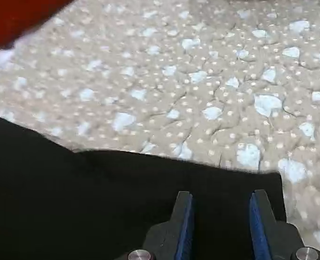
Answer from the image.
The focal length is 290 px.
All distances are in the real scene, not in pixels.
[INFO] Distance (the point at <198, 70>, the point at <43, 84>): 0.160 metres
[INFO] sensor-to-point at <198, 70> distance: 0.214 metres
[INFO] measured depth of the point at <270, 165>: 0.142 metres
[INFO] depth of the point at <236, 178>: 0.136 metres
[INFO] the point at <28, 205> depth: 0.163 metres
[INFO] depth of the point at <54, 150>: 0.185 metres
